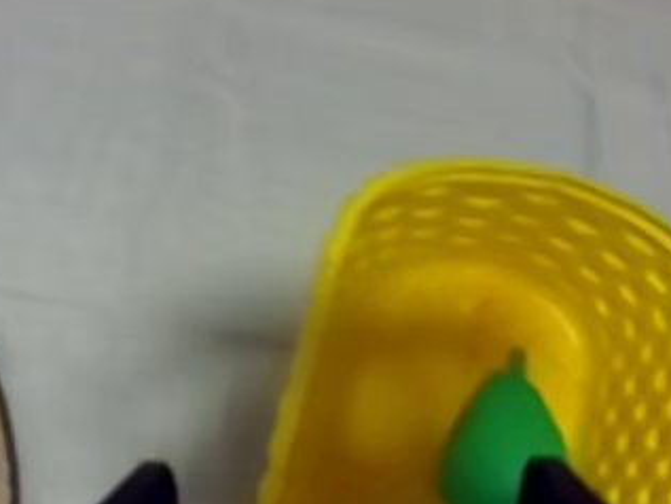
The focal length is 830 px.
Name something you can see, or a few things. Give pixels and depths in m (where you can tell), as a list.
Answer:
- yellow basket (346,325)
- pear (498,445): 0.361 m

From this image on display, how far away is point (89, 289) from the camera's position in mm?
414

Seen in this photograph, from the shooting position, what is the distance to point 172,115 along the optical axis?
1.450ft

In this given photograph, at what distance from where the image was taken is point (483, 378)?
1.371 ft

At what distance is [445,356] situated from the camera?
1.375 ft

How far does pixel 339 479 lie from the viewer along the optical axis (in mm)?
389

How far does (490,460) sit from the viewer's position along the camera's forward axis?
1.182 ft

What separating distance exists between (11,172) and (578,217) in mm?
297

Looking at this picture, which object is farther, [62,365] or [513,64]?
[513,64]

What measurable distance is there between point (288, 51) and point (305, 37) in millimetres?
14

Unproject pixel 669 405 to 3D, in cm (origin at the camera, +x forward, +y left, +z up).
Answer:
(34.9, -15.2, -6.9)

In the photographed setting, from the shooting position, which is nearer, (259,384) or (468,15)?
(259,384)

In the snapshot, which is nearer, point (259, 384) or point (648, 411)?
point (648, 411)

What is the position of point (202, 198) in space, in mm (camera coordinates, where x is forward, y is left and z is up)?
(431, 70, 29)

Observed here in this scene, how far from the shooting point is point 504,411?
369 mm

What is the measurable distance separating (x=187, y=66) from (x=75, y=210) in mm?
102

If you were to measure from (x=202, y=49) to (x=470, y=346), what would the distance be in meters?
0.221

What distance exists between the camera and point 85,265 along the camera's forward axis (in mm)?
417
